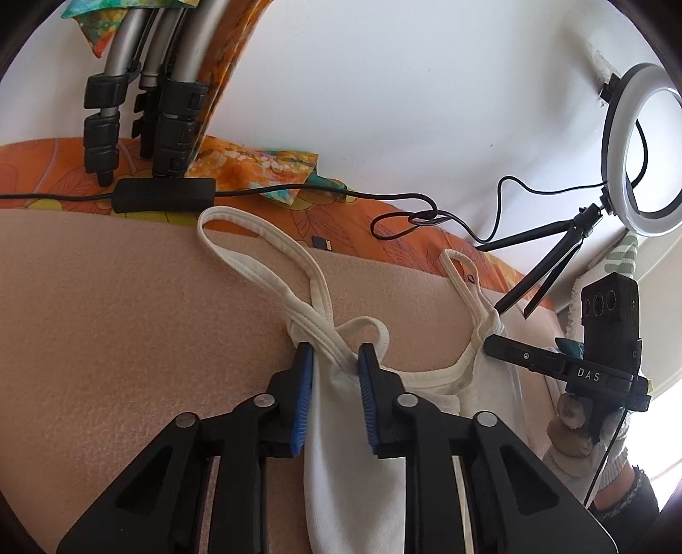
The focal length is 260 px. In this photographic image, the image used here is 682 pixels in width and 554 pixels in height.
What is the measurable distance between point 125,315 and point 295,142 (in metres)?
0.18

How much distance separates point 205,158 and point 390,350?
0.18 meters

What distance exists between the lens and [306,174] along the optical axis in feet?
0.64

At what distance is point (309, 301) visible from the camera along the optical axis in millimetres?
147

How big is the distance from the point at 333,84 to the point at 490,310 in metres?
0.26

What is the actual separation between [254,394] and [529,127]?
34.5 cm

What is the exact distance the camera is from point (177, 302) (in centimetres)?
10.9

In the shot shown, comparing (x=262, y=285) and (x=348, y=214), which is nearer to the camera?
(x=262, y=285)

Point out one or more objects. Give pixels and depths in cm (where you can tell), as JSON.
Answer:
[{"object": "white wall", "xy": [383, 106], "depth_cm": 17.9}, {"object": "white cotton strappy camisole", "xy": [354, 460], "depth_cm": 11.0}, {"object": "beige fleece blanket", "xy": [127, 341], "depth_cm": 8.6}, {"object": "small tripod", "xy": [584, 221]}]

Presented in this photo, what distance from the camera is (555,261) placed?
0.23 m

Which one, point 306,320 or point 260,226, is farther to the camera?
point 260,226

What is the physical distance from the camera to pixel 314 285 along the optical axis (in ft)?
0.49

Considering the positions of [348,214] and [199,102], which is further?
[348,214]

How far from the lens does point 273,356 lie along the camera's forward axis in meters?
0.12

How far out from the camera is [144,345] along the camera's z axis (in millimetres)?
89

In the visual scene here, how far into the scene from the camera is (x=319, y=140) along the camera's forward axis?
200 mm

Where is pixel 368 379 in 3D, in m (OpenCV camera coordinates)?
(0.012, 0.036, 0.090)

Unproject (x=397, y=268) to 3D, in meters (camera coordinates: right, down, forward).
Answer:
(0.049, -0.011, 0.207)
